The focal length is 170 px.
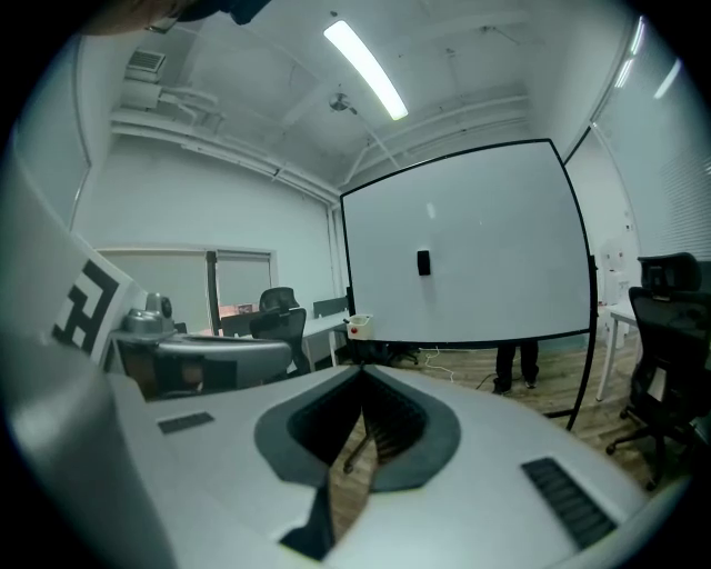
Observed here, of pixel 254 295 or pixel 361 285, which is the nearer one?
pixel 361 285

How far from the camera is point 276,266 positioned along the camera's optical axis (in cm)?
218.5

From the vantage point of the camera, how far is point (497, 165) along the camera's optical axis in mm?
523

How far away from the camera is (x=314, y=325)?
2041 millimetres

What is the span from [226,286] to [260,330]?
1.086 m

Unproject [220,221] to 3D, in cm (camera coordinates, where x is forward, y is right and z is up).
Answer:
(163.9, -167.5, 75.0)

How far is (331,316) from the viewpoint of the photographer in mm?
2539

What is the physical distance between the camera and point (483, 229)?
1.936 ft

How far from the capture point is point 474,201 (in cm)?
59.8

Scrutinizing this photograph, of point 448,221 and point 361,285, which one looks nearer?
point 448,221

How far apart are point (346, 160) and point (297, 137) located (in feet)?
3.355

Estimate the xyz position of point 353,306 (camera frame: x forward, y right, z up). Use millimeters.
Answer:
(946, -25, -130)

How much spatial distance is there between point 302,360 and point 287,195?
240.2 centimetres

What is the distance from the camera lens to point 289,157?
216.6 centimetres

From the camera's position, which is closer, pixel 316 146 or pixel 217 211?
pixel 217 211

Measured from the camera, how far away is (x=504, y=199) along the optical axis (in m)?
0.529

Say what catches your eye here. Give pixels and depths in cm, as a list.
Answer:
- eraser [423, 261]: 71.1 cm

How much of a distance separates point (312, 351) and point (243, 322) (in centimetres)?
125.2
